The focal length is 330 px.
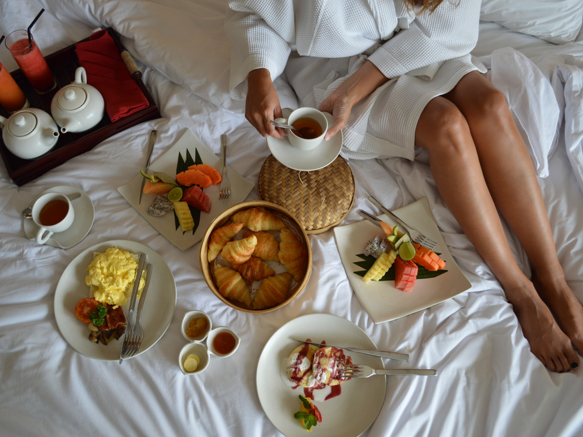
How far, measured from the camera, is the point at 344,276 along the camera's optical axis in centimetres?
110

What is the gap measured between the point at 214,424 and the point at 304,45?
1235 millimetres

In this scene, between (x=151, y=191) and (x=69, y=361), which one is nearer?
(x=69, y=361)

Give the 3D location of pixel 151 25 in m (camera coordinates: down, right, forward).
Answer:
(-0.81, -0.59, 1.36)

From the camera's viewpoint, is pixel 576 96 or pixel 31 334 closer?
pixel 31 334

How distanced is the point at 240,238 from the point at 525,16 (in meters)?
1.50

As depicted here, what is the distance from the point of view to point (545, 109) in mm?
1204

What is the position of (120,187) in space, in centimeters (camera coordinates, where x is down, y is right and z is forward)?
(-11, -60, 114)

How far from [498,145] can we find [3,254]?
1.64 meters

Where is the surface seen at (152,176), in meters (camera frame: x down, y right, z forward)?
(-0.14, -0.48, 1.13)

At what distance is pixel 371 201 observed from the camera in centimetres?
122

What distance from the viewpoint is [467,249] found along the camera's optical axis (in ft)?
3.83

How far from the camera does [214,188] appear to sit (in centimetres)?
119

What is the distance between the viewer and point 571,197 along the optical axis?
1.18m

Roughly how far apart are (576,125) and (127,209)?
1614mm

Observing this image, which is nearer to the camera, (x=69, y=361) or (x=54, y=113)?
(x=69, y=361)

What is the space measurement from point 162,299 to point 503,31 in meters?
1.79

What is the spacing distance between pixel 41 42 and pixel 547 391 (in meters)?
2.17

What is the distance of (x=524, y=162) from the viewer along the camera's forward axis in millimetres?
1117

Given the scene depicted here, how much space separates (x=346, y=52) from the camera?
1.19 meters

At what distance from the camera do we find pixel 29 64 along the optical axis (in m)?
1.15
